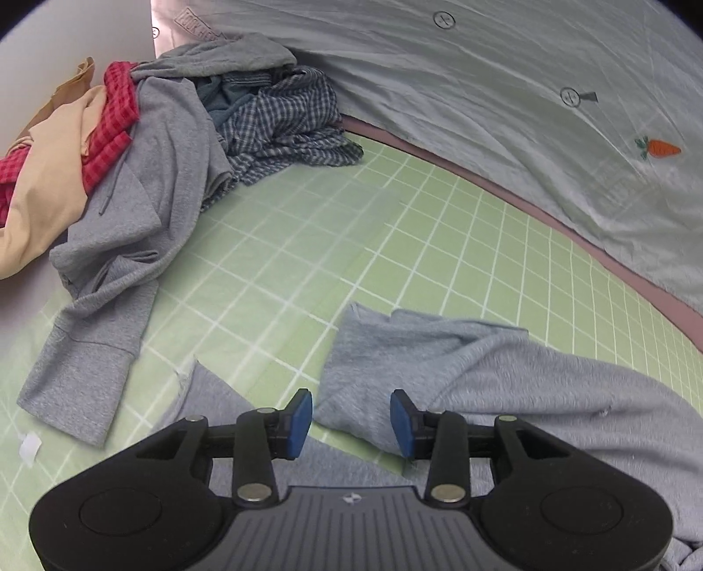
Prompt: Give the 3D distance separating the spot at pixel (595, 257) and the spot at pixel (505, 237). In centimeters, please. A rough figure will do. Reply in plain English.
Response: The distance separating the spot at pixel (595, 257) and the spot at pixel (505, 237) is roughly 18 centimeters.

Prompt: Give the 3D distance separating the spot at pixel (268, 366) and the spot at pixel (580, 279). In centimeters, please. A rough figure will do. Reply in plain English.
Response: The distance separating the spot at pixel (268, 366) and the spot at pixel (580, 279) is roughly 40 centimeters.

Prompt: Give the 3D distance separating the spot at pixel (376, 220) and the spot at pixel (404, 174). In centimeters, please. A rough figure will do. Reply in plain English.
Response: The distance separating the spot at pixel (376, 220) and the spot at pixel (404, 174) is roughly 12 centimeters.

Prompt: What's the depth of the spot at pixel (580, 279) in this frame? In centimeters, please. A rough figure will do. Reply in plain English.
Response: Looking through the camera, the spot at pixel (580, 279) is about 36 centimeters away.

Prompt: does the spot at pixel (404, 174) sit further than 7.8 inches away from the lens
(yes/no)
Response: Yes

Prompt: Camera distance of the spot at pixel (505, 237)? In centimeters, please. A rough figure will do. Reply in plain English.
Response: The z-distance from the camera to the spot at pixel (505, 237) is 37 centimeters.

